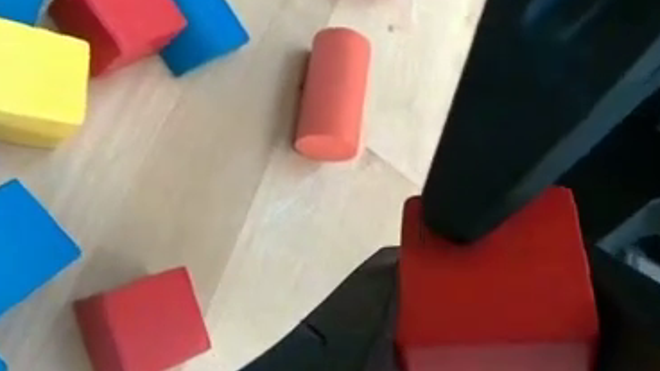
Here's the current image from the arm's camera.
The estimated depth of pixel <151, 355> from the camera is 7.8 inches.
Pixel <38, 149> is at a depth of 8.6 inches.
The distance between the lens and pixel <122, 58> is 8.9 inches.
The depth of pixel <379, 13> is 13.6 inches.
The range from the camera to pixel <422, 34> is 14.4 inches.
Pixel <108, 155> sits 9.2 inches from the camera.
The distance of pixel <122, 58> from pixel <38, 149> is about 1.7 inches.
The camera is separated from pixel <124, 63> by 9.3 inches.
